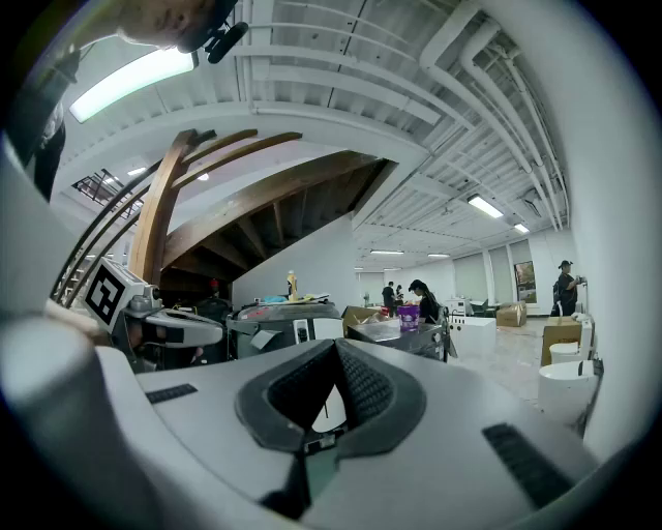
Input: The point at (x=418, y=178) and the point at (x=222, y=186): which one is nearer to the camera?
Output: point at (x=222, y=186)
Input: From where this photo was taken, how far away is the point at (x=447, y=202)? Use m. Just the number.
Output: 2.03
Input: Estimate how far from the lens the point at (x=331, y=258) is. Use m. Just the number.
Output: 2.35
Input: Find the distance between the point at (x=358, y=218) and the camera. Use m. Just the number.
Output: 2.61
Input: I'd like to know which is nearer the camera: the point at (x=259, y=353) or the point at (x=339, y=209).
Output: point at (x=259, y=353)
